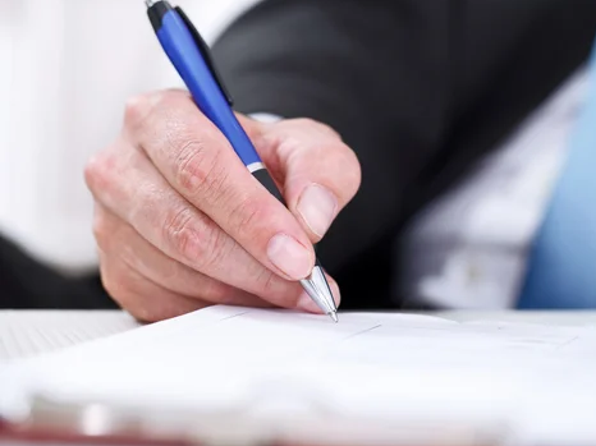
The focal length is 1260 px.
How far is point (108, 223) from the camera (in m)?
0.48
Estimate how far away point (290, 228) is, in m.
0.42
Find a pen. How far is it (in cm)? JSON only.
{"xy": [221, 111], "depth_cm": 44.5}
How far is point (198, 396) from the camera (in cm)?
31.5
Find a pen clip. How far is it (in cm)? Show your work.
Location: (205, 54)
Endpoints: (179, 7), (232, 104)
Span in pixels = √((232 − 179)² + (104 − 7)²) = 111 px
True span ≈ 3.9 cm
Distance = focal length × true span ÷ span in pixels = 1260 × 3.9 ÷ 111 = 44.3 cm
